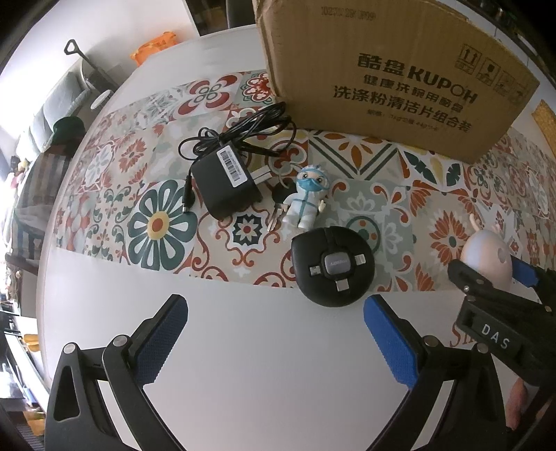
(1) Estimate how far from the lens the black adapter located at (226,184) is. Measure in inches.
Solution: about 6.0in
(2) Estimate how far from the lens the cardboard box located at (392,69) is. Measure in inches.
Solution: about 3.9in
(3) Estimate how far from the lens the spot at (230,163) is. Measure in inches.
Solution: about 6.1in
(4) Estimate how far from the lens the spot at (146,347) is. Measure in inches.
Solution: about 2.5in
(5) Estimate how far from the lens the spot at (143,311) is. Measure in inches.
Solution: about 6.4in
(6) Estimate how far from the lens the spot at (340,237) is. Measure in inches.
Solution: about 5.3in
